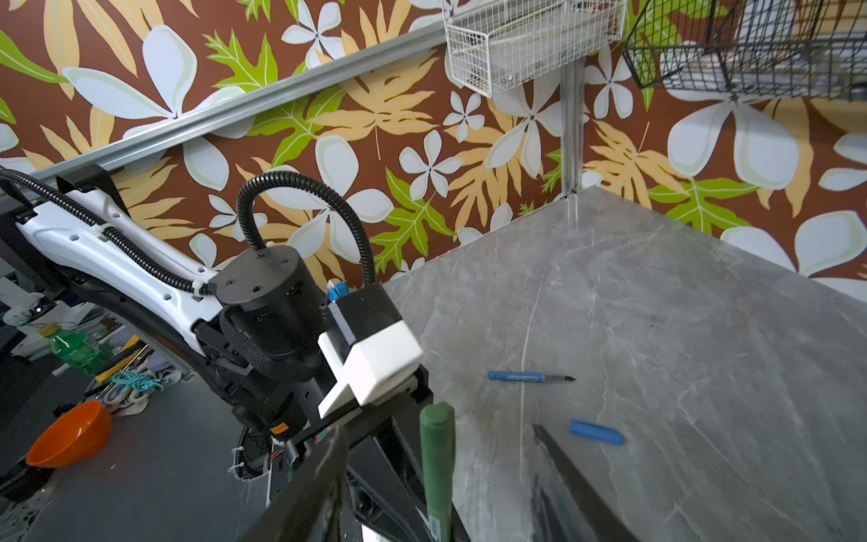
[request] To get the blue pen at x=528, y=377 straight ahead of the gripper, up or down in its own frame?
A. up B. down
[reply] B
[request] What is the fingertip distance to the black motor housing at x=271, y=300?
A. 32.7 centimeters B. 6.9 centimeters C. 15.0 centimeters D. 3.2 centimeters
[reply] C
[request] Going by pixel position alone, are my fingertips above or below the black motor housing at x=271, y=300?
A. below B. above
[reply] A
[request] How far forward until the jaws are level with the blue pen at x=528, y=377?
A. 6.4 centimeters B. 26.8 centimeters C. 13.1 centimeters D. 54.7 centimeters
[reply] B
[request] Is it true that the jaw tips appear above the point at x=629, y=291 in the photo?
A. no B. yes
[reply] A
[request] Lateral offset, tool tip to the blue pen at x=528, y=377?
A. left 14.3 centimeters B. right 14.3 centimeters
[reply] B
